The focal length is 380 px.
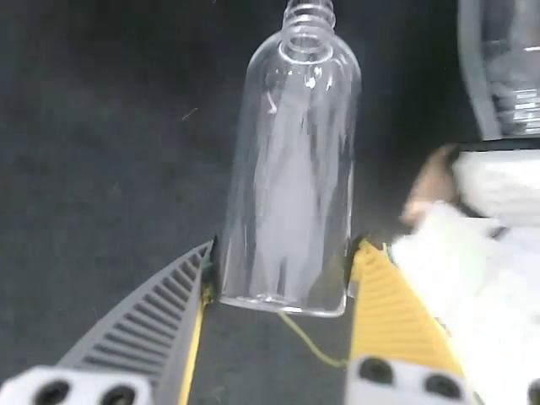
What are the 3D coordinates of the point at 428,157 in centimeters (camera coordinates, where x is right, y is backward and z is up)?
(8.5, -19.4, 2.0)

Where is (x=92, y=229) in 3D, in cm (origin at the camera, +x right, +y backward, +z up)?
(-8.2, -18.9, -1.6)

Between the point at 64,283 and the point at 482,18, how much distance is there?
0.770 feet

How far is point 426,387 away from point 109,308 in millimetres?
179

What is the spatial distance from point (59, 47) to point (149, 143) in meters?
0.05

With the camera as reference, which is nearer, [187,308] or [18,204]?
[187,308]

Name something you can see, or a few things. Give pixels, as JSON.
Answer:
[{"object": "clear bottle", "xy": [291, 161]}]

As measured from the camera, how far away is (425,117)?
0.604 feet

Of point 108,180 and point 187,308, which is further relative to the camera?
point 108,180

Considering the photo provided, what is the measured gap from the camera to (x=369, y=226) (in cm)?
20.8

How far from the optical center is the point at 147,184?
0.598 ft

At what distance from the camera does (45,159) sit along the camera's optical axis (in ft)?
0.56

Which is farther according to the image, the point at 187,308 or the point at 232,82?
the point at 232,82

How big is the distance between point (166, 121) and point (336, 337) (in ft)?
0.54

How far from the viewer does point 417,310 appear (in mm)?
99

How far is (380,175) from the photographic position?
0.640 ft

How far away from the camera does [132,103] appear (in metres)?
0.17

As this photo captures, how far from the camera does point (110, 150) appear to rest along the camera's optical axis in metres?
0.17
